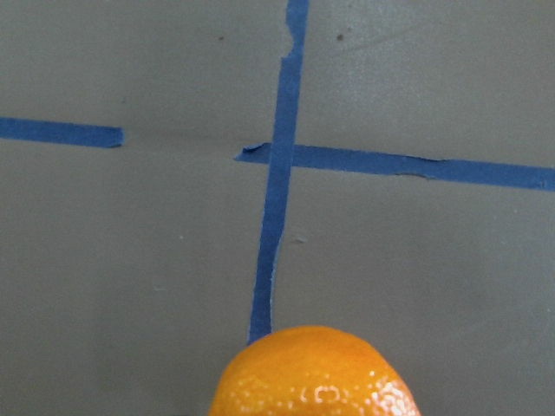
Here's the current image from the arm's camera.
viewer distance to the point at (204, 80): 18.6 centimetres
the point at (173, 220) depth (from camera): 17.8 centimetres
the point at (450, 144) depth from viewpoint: 17.8 centimetres
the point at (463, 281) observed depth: 17.0 centimetres
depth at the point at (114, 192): 18.0 centimetres
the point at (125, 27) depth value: 19.1 centimetres
